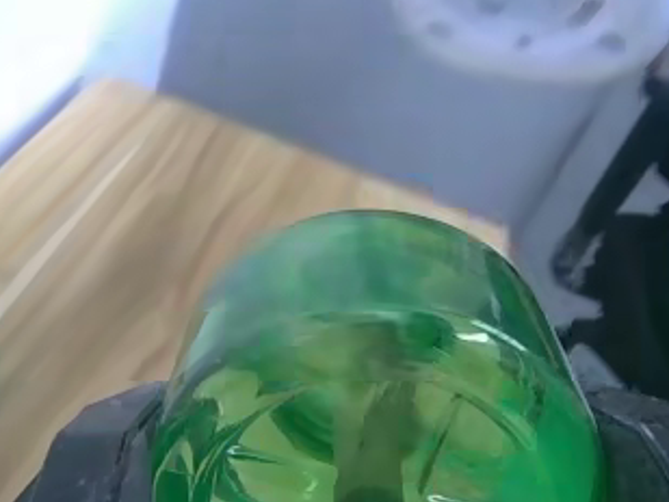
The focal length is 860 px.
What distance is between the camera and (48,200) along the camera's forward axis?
42.6cm

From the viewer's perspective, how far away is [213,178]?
502mm

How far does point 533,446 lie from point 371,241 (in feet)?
0.089

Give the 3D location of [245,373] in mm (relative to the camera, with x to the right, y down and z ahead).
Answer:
(-8, 11, 78)

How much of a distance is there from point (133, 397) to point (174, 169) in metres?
0.417

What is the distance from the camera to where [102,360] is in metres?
0.346

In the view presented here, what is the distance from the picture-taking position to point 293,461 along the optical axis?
81 millimetres

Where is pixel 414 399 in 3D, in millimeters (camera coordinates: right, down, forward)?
(7, 14, 79)

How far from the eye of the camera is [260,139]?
56.5cm

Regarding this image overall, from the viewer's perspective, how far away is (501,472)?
0.262ft

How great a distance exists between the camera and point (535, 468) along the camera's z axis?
80 mm

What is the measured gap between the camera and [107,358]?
348mm

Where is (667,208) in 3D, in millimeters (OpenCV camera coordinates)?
(380, -47, 1005)

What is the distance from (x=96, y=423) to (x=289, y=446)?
1.9cm

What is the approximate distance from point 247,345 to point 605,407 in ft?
0.115

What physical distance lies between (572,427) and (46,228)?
0.365m

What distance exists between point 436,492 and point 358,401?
1.2 cm

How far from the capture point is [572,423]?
0.079 metres
